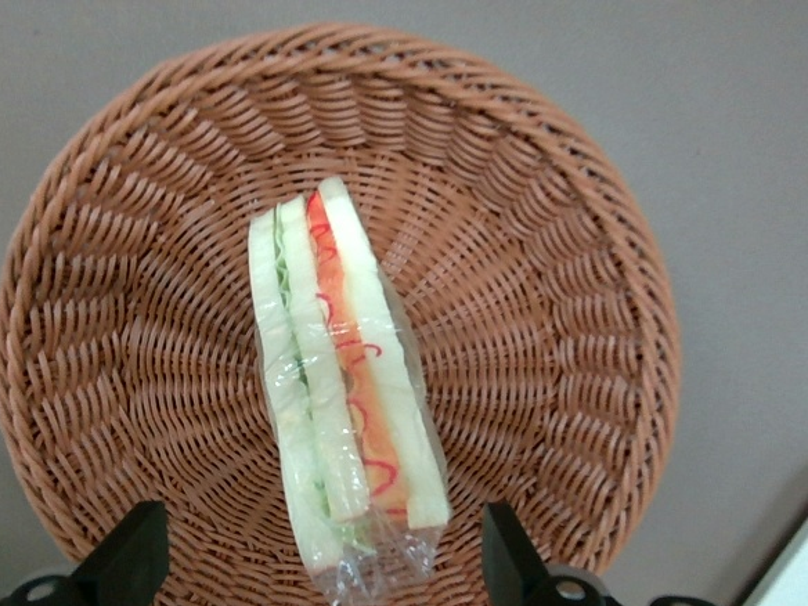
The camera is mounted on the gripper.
1. If we only count the gripper's forward direction, how far is the sandwich near (339, 414) from the fingertips? Use mm. Format: JSON
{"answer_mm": 7}
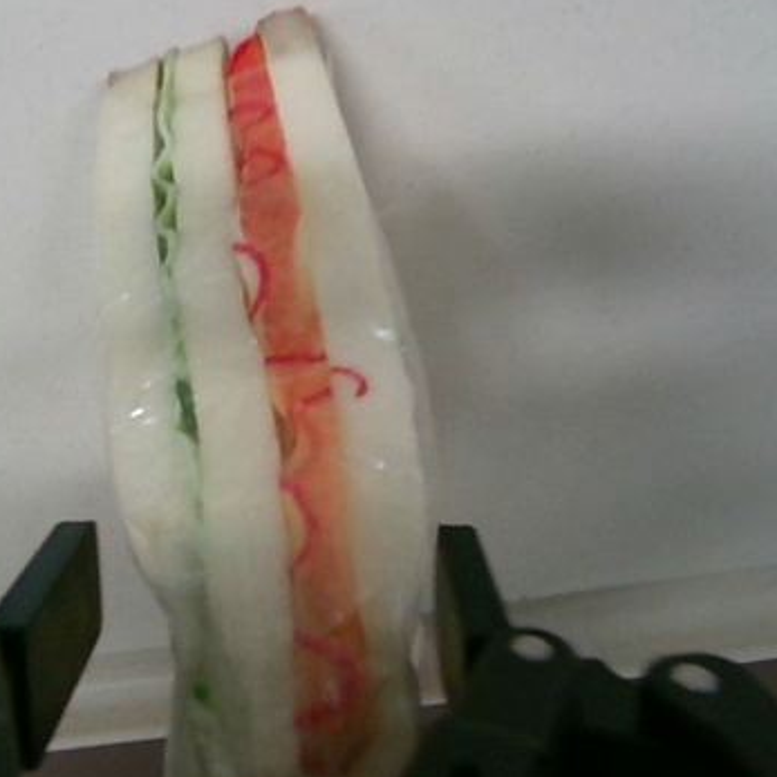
2. If we only count the gripper's forward direction, how far is the pale tray near (688, 68) from the fingertips? Use mm. Format: JSON
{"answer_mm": 41}
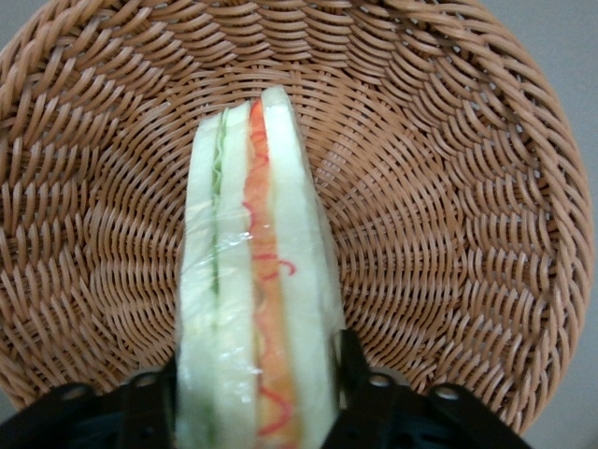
3. If we only count the gripper's forward direction, how far is the basket weave near (448, 235) from the fingertips? Use mm. Format: JSON
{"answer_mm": 41}
